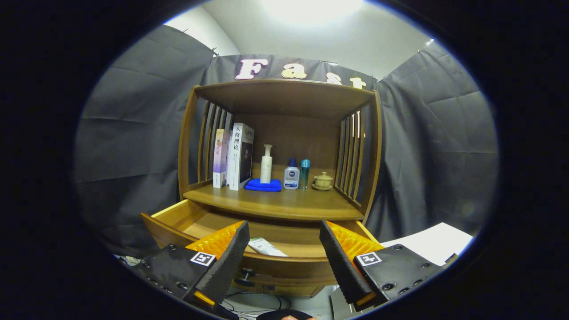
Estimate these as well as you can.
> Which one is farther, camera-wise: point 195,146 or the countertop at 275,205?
point 195,146
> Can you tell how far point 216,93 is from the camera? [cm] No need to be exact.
~38 cm
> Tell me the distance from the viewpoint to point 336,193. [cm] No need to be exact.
~56 cm
